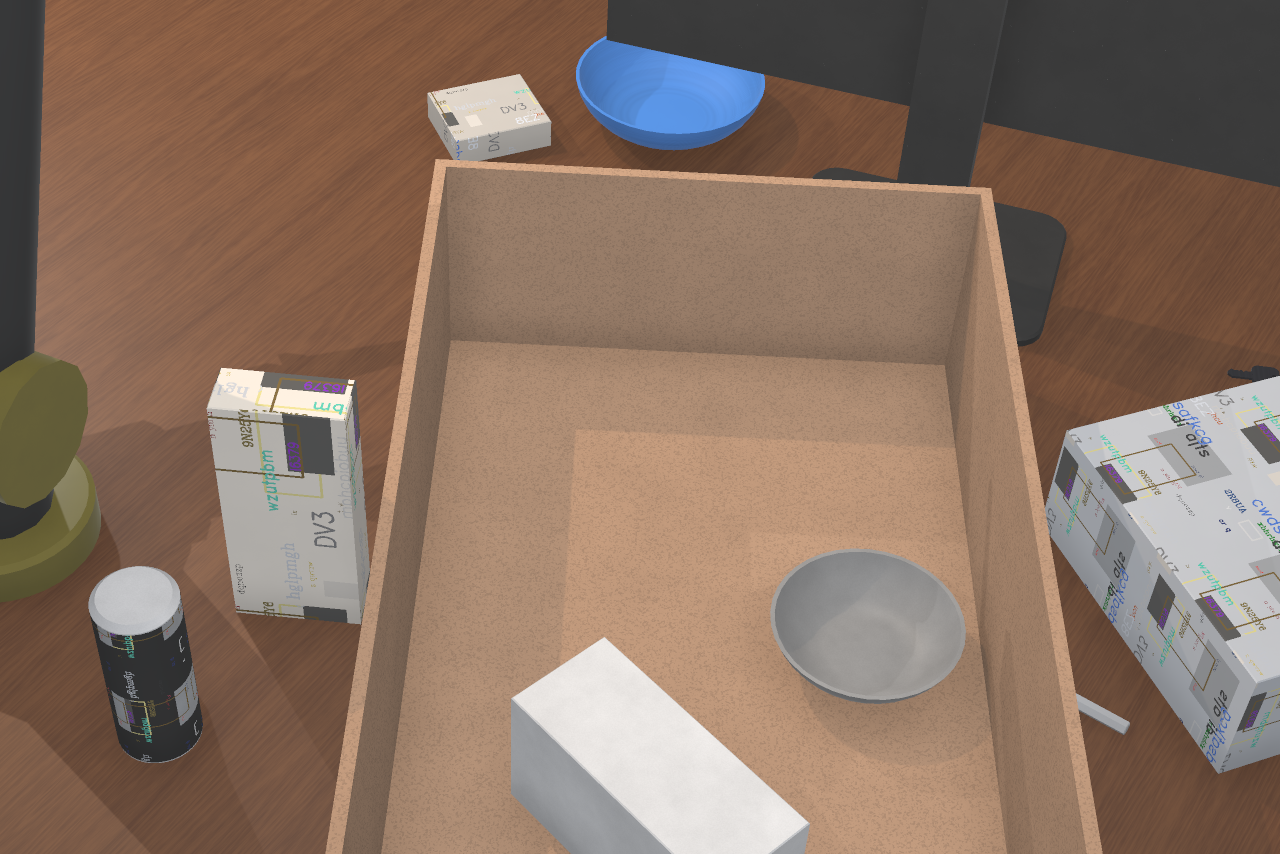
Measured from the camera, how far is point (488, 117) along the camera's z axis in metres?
1.706

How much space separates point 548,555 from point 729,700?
173 millimetres

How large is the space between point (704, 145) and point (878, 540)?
45.0cm

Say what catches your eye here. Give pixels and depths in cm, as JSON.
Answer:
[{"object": "bowl", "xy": [867, 625], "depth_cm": 134.7}]

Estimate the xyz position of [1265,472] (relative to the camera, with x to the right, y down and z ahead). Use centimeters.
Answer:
(42.3, 3.1, 134.5)

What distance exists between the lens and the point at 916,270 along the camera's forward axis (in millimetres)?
1478

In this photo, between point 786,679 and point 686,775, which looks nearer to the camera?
point 686,775

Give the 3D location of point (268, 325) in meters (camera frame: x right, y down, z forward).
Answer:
(-0.288, -0.079, 1.544)

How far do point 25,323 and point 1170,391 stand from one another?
2.784 feet

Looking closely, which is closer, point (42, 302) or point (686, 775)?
point (686, 775)

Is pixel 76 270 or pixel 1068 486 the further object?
pixel 76 270

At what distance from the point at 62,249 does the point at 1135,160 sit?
918 millimetres

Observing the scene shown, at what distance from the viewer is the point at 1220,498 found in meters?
1.325

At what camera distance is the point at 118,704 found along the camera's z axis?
120.9 cm

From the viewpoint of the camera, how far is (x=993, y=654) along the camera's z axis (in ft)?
4.262

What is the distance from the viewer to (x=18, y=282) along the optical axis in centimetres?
123.1

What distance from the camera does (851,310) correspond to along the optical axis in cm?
150.7

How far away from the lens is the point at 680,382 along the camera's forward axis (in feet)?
4.973
